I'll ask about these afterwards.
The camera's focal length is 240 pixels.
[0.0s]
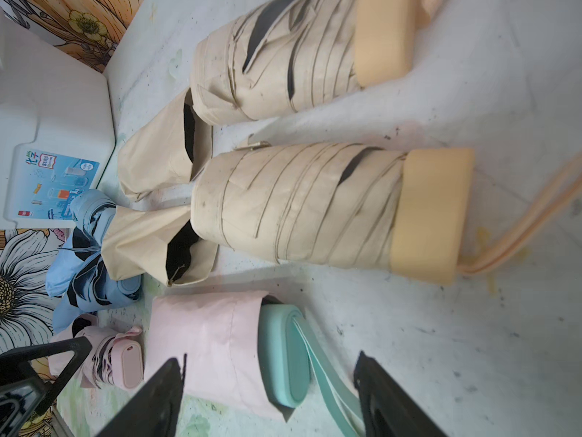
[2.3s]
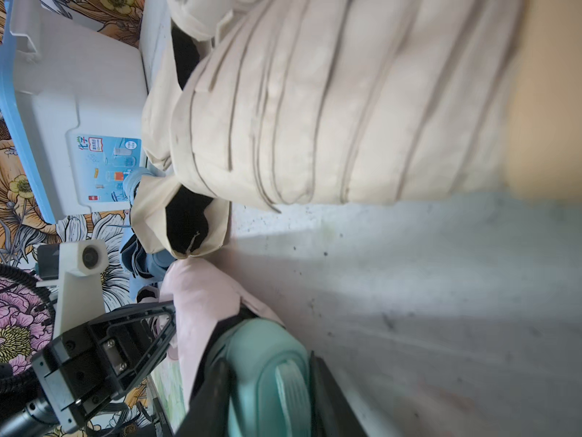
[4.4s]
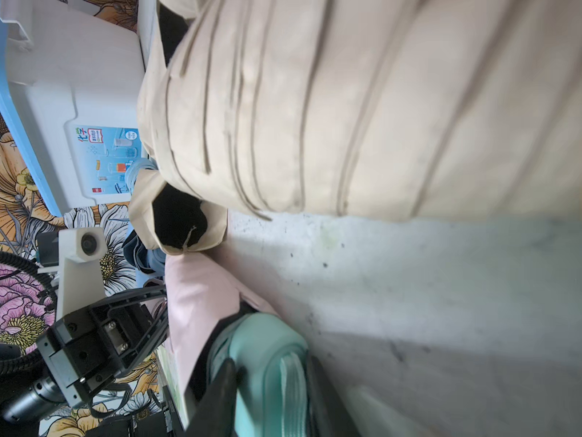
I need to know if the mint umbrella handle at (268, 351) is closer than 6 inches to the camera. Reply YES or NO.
YES
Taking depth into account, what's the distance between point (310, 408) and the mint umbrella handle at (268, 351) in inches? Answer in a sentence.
The Euclidean distance from point (310, 408) to the mint umbrella handle at (268, 351) measures 0.8 inches.
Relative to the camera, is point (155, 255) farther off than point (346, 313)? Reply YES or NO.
YES
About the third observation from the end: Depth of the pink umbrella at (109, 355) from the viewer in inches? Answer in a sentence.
Relative to the camera, the pink umbrella at (109, 355) sits at a depth of 10.9 inches.
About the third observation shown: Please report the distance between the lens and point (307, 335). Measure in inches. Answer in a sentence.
Point (307, 335) is at a depth of 4.2 inches.
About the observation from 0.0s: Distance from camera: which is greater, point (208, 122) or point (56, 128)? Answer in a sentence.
As for point (208, 122) and point (56, 128), the farther away is point (56, 128).
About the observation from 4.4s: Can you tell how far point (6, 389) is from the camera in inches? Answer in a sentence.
The camera depth at point (6, 389) is 7.3 inches.
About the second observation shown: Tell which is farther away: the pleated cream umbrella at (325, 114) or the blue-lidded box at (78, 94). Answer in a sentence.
From the camera's viewpoint, the farther of the pleated cream umbrella at (325, 114) and the blue-lidded box at (78, 94) is the blue-lidded box.
